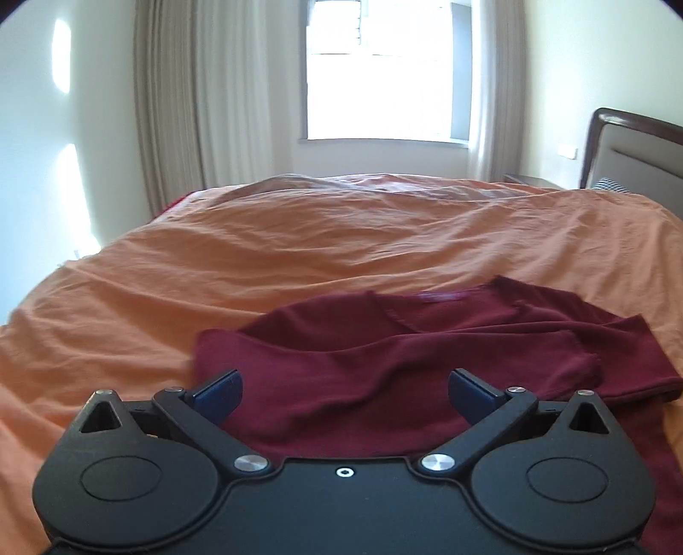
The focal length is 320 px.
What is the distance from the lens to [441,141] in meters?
2.44

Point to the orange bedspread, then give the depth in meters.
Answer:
(299, 239), 0.448 meters

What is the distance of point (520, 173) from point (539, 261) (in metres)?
2.54

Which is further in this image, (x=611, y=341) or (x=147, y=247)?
(x=147, y=247)

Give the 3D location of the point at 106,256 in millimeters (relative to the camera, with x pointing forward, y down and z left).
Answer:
(389, -62, 370)

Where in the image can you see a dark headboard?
(632, 150)

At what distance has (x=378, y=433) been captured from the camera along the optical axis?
211mm

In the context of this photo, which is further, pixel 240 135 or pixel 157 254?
pixel 240 135

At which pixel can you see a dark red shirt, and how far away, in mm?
(427,350), 265 mm

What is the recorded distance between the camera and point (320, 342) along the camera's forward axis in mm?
300

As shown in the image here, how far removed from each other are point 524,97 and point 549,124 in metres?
0.41

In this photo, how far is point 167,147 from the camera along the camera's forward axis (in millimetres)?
2058

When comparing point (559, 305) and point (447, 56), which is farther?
point (447, 56)

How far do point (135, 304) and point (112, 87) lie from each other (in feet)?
7.85

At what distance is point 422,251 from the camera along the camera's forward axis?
45.0 centimetres

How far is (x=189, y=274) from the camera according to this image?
388 millimetres

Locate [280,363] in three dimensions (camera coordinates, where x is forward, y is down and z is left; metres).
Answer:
(0.264, 0.057, 0.056)

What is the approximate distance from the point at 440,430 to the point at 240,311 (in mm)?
238

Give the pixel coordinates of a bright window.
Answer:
(384, 77)

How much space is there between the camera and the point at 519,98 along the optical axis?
202.5 centimetres

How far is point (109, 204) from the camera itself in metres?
1.70

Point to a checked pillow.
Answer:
[608,185]
